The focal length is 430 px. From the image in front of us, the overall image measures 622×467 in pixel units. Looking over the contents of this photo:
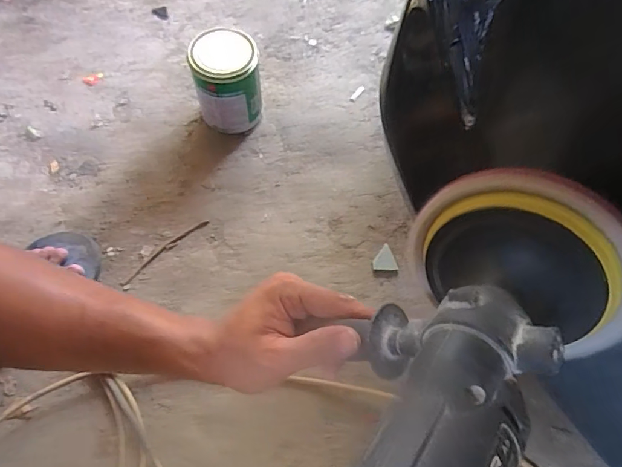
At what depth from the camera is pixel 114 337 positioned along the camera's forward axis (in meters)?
0.33

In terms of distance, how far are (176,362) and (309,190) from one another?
0.47m

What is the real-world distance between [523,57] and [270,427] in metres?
0.57

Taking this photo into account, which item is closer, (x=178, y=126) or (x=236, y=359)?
(x=236, y=359)

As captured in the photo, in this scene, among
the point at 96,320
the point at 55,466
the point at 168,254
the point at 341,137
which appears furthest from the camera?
the point at 341,137

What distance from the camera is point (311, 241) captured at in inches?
27.67

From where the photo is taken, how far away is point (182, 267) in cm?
67.8

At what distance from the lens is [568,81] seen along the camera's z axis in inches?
21.80

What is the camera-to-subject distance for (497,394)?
0.20 meters

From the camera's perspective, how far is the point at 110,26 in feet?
2.98

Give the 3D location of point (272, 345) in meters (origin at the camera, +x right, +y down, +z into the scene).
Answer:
(-0.026, 0.078, 0.289)

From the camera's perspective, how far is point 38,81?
833mm

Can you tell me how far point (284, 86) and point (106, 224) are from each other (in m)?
0.41

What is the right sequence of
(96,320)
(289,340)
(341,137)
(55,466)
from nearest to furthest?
(289,340), (96,320), (55,466), (341,137)

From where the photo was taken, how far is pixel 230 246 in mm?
695

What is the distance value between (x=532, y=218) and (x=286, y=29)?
798 millimetres

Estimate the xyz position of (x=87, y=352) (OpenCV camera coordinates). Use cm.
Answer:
(-17.5, 9.4, 33.2)

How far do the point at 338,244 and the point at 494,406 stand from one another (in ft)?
1.67

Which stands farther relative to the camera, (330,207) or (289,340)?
(330,207)

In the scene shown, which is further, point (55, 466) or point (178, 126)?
point (178, 126)

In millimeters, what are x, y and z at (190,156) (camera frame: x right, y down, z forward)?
(-210, -130, 779)

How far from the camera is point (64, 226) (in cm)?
71.7

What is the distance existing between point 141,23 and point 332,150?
18.73 inches
